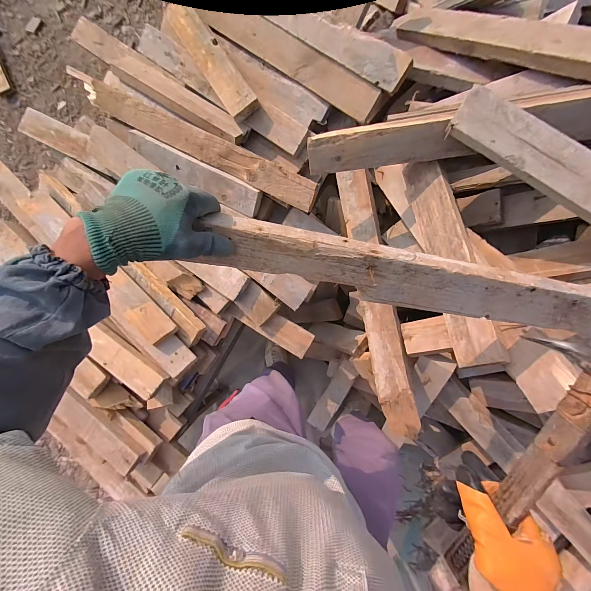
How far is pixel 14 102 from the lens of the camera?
1383 mm

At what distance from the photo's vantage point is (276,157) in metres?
0.86

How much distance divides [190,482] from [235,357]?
948mm

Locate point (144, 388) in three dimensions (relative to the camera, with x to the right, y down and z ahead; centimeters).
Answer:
(-40.6, 25.2, 76.6)

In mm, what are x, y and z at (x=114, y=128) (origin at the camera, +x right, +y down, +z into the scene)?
(-564, -517, 893)

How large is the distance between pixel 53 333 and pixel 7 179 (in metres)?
0.99

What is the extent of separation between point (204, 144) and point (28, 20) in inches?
57.39

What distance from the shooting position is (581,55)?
1.731ft

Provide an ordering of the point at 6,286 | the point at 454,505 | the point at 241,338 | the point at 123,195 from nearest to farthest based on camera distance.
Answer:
1. the point at 6,286
2. the point at 123,195
3. the point at 454,505
4. the point at 241,338

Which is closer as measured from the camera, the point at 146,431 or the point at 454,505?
the point at 454,505

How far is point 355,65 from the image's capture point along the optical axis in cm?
71.6

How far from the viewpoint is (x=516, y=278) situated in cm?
42.9

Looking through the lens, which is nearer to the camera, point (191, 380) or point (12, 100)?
point (191, 380)

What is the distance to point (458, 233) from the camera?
60.9 cm

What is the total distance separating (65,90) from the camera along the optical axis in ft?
4.56

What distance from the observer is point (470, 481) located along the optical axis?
328 millimetres

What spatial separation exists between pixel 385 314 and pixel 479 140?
0.42 metres

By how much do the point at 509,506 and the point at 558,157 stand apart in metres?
0.57

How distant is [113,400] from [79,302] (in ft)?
2.36

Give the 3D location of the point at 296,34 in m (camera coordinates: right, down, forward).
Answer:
(0.003, -0.672, 0.743)

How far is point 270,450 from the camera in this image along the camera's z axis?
1.506 feet

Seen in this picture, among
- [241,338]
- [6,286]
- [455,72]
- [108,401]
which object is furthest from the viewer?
[241,338]

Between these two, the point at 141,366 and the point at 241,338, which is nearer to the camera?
the point at 141,366
